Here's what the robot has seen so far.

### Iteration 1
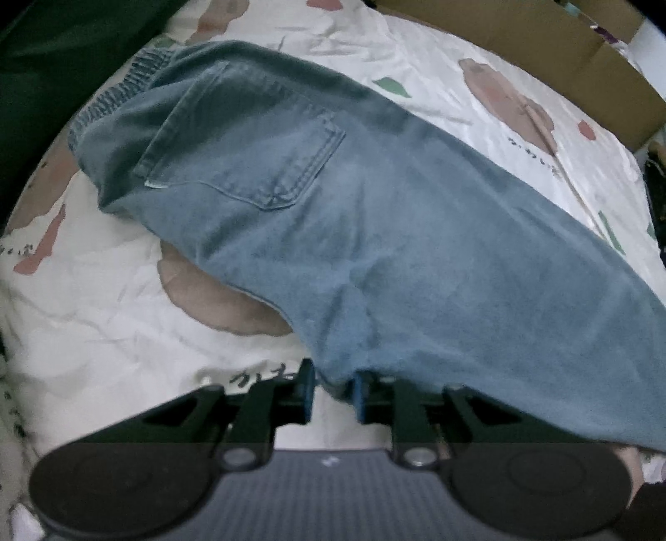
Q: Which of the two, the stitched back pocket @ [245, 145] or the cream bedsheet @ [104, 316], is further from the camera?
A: stitched back pocket
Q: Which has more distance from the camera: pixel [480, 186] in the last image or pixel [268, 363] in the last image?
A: pixel [480, 186] in the last image

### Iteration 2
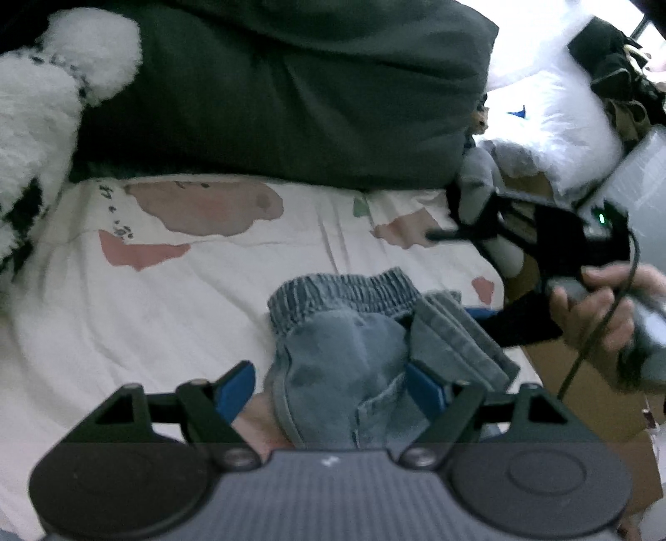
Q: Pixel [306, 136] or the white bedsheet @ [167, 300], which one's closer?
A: white bedsheet @ [167, 300]

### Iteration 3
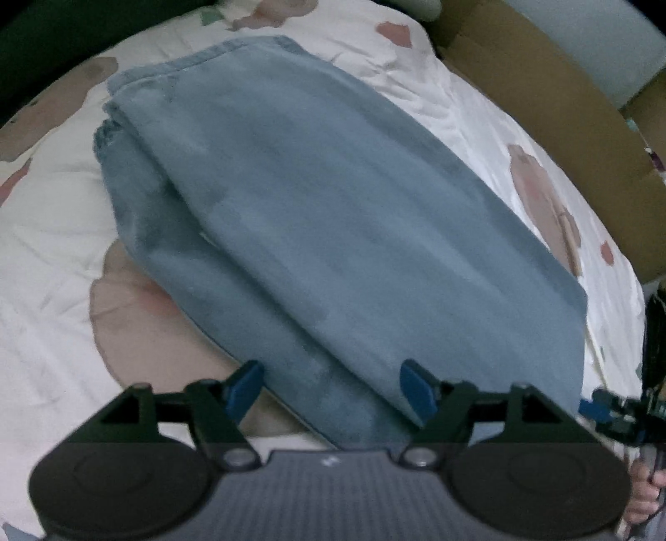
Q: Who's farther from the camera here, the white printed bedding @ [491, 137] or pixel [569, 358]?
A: white printed bedding @ [491, 137]
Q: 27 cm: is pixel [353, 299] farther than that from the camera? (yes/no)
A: No

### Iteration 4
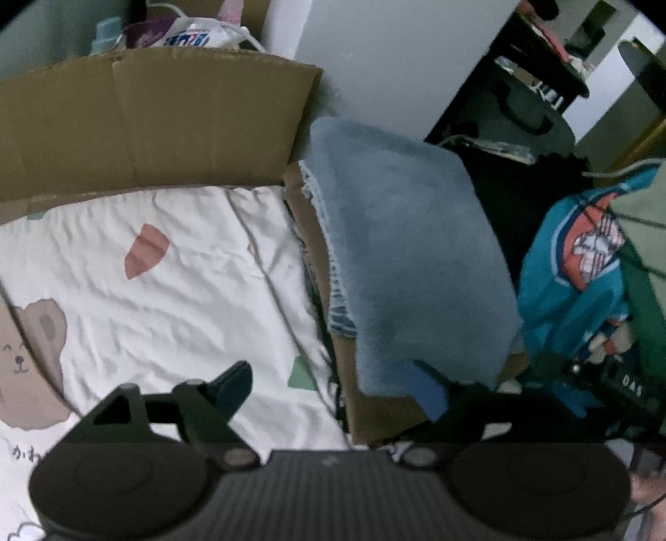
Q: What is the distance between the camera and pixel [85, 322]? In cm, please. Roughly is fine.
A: 26
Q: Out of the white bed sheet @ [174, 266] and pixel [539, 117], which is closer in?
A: white bed sheet @ [174, 266]
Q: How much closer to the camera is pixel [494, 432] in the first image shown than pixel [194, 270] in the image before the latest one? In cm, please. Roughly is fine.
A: 9
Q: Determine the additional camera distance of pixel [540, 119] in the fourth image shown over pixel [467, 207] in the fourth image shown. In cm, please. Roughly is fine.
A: 19
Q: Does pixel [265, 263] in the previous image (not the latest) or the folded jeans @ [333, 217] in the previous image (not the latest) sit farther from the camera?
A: folded jeans @ [333, 217] in the previous image (not the latest)
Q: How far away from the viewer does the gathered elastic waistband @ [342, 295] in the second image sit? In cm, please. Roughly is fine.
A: 25
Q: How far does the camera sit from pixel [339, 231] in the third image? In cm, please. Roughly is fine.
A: 19
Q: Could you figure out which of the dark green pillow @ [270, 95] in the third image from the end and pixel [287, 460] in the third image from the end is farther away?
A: dark green pillow @ [270, 95] in the third image from the end
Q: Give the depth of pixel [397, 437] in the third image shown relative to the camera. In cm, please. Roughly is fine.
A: 17
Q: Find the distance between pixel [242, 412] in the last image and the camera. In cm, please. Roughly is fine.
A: 29
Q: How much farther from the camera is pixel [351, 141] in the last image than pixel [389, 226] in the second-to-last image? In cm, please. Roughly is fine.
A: 9
